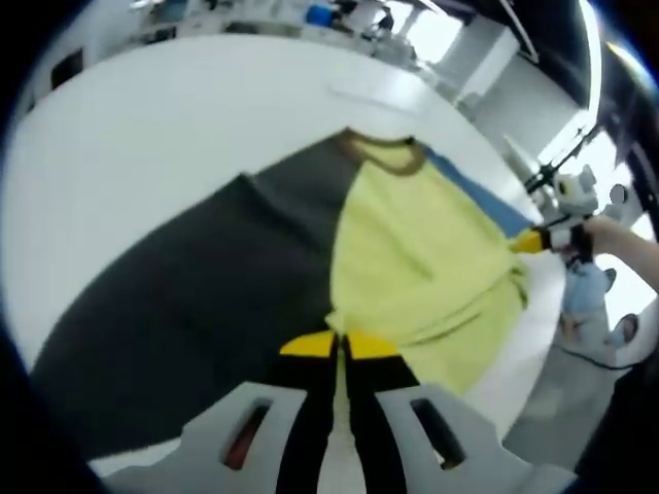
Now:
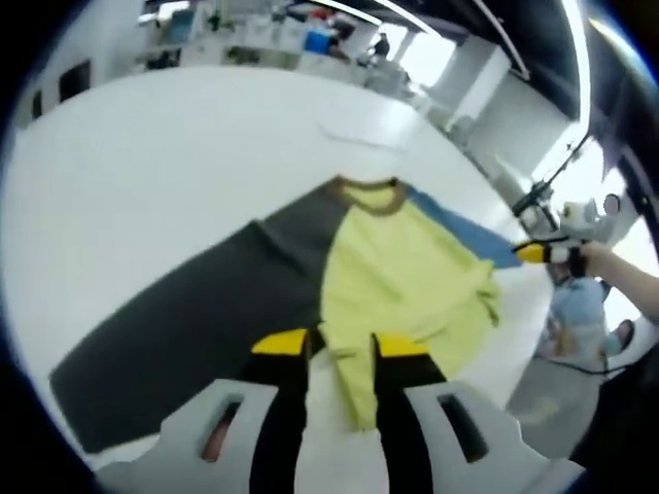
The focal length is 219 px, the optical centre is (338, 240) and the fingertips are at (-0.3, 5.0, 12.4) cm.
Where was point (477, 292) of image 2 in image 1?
[508, 269]
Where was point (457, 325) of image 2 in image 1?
[489, 307]
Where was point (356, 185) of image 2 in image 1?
[369, 140]
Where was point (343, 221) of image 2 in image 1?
[356, 178]
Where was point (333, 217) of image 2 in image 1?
[344, 173]
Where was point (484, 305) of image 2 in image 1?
[514, 283]
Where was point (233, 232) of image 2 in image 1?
[219, 187]
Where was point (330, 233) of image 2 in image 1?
[341, 190]
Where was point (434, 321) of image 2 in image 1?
[465, 302]
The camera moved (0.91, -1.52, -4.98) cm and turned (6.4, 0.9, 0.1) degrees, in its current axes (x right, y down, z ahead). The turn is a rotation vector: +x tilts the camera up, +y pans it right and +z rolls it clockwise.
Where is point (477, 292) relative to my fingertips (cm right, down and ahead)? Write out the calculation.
Same point in image 1: (508, 269)
Lens distortion: too large to triangulate
Depth ≈ 27.3 cm
Right of the camera ≈ 20.7 cm
Down from the camera ≈ 7.8 cm
From the fingertips = (right, down, depth) - fingertips = (20.7, 7.8, 27.3) - (-0.3, 5.0, 12.4) = (21.0, 2.8, 14.9) cm
Would the fingertips close on that exact spot? no
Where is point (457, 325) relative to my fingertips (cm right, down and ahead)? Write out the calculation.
Same point in image 1: (489, 307)
Lens distortion: too large to triangulate
Depth ≈ 23.4 cm
Right of the camera ≈ 15.2 cm
Down from the camera ≈ 10.9 cm
From the fingertips = (right, down, depth) - fingertips = (15.2, 10.9, 23.4) - (-0.3, 5.0, 12.4) = (15.5, 5.9, 11.0) cm
Would the fingertips close on that exact spot? no
